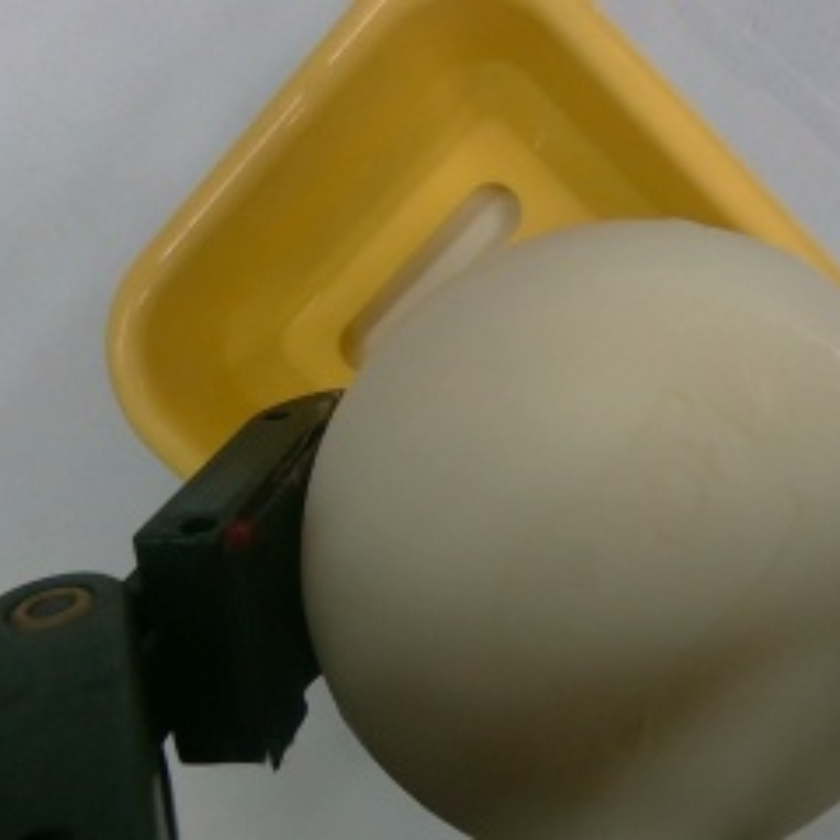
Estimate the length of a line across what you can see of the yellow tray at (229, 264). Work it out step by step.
True span ≈ 8.5 cm
Edges: (127, 277), (698, 121)
Apparent span = √((698 - 127)² + (277 - 121)²) = 592 px
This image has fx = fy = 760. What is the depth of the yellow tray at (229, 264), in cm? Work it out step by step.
Depth = focal length · true span / apparent span = 760 · 8.5 / 592 = 10.9 cm
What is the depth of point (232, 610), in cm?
6.8
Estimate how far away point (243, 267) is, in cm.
12.2
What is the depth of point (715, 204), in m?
0.106
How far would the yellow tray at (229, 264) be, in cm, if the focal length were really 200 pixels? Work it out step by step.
Depth = focal length · true span / apparent span = 200 · 8.5 / 592 = 2.9 cm
